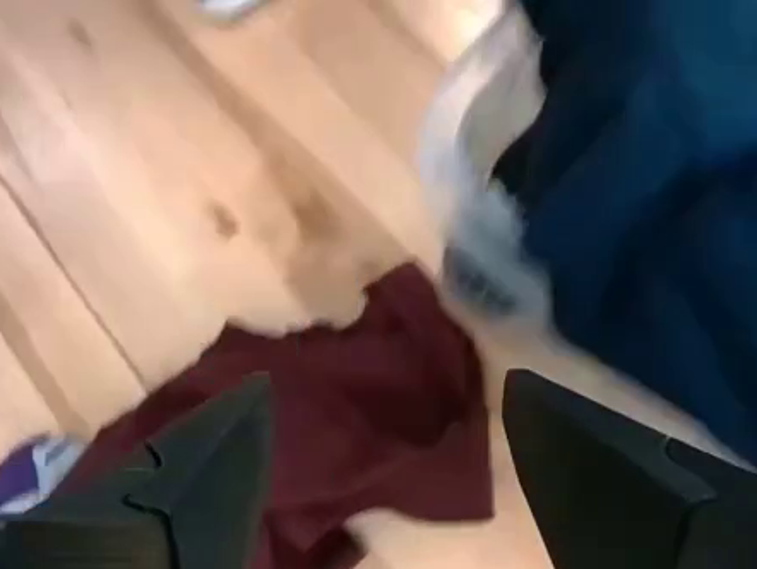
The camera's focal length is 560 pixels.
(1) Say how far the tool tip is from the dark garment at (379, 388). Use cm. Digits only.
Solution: 14.5
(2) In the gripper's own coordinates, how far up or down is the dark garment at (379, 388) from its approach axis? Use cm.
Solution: down by 6.7
